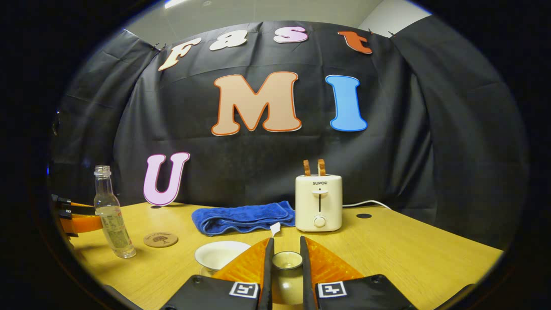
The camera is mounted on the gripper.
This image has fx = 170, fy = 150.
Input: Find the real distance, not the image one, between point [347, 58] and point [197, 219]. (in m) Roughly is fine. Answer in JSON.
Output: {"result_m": 1.02}
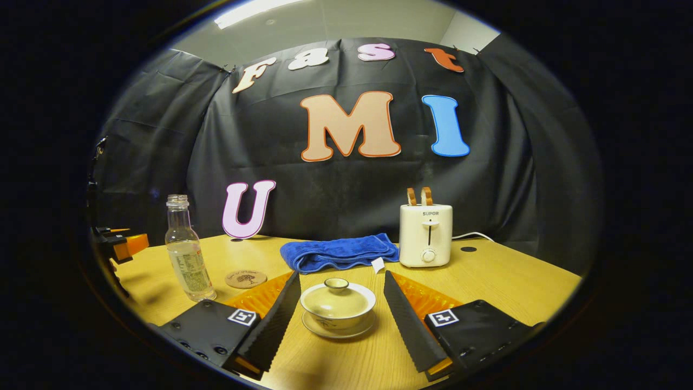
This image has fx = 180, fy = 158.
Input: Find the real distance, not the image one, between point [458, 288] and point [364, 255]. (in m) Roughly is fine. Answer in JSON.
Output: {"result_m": 0.28}
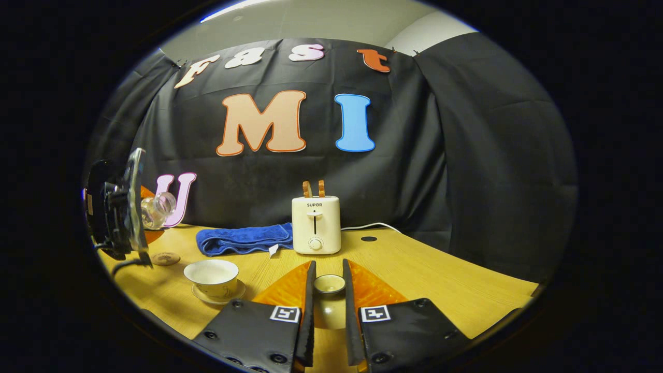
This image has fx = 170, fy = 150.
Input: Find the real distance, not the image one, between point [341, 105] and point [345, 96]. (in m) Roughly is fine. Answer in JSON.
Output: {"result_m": 0.06}
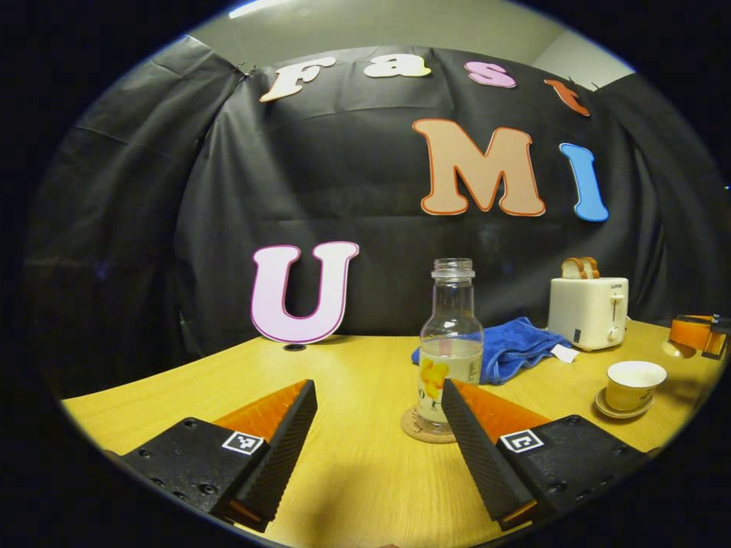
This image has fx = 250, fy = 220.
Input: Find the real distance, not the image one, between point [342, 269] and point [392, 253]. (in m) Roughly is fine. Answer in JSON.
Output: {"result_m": 0.14}
